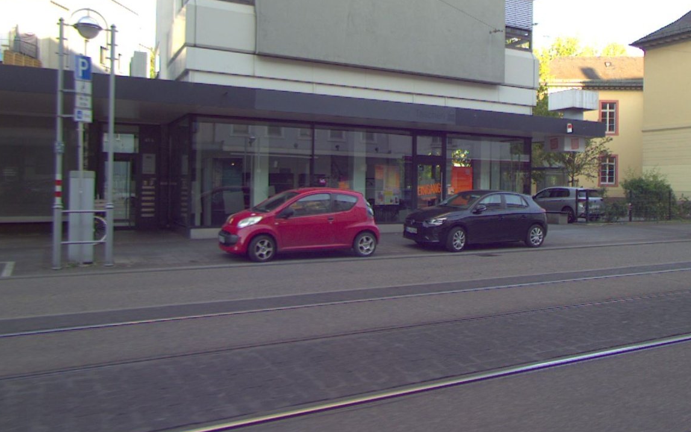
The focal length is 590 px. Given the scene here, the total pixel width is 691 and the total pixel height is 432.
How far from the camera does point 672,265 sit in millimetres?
9764

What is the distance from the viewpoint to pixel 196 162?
17.7 meters

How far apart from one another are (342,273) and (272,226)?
2824 mm

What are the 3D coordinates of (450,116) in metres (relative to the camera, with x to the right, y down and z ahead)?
(3.08, -2.79, 17.08)

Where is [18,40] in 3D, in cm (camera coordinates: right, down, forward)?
(-2093, -1092, 3961)

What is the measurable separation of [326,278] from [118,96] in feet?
24.1

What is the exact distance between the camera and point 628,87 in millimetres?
43324

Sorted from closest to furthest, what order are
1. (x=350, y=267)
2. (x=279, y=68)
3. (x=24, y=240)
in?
1. (x=350, y=267)
2. (x=24, y=240)
3. (x=279, y=68)

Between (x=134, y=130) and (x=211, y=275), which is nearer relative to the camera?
(x=211, y=275)

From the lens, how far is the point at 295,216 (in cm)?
1254

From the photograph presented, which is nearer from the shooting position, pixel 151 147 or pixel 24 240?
pixel 24 240

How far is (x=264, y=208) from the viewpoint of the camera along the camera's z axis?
12321mm

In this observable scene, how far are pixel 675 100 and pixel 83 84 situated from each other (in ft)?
92.4

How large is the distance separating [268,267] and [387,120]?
27.6 ft

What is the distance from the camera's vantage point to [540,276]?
29.0 ft

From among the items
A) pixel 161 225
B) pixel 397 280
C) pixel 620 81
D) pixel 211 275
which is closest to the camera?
pixel 397 280

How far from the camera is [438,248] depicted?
1398 cm

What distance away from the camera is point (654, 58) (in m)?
29.8

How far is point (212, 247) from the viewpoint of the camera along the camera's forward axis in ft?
44.9

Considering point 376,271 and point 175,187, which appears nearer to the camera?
point 376,271

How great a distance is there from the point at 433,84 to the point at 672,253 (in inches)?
360

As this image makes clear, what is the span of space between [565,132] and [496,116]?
3.72 metres

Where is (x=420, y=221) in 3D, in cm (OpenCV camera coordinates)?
(184, 12, 1441)
